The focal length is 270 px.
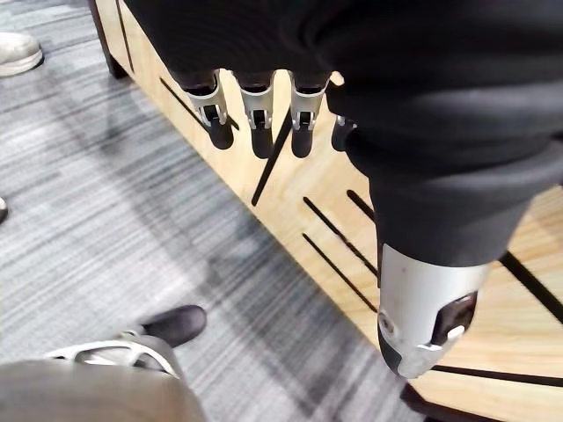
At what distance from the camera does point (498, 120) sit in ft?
0.158

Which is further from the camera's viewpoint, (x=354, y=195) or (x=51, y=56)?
(x=51, y=56)

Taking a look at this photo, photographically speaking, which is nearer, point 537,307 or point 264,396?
point 537,307

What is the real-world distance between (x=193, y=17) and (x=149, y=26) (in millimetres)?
16

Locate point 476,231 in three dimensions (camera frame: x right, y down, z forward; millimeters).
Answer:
(48, 3, 68)

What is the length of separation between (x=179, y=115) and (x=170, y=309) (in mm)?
458

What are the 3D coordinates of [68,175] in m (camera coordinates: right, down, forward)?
(-0.527, -0.105, 0.635)

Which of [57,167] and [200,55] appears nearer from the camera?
[200,55]

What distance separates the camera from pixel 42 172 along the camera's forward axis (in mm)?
618

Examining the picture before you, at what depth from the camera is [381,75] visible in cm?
5.4

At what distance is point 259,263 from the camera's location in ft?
2.229

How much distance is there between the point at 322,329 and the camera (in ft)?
2.165

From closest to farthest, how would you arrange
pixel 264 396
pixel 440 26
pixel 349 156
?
pixel 440 26 < pixel 349 156 < pixel 264 396

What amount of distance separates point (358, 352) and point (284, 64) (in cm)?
71.5

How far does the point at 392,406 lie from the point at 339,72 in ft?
2.568

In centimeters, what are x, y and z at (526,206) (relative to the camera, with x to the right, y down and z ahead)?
(6.0, -0.3, 6.7)

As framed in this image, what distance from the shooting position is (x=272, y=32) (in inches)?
2.60

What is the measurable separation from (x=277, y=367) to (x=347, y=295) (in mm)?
236

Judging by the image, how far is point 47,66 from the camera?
73.4 centimetres

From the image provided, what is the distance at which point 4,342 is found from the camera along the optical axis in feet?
1.549

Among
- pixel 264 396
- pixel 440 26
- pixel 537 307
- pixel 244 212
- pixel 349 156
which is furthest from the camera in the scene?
pixel 244 212

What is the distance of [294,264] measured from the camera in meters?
0.706

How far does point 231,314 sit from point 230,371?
0.115m
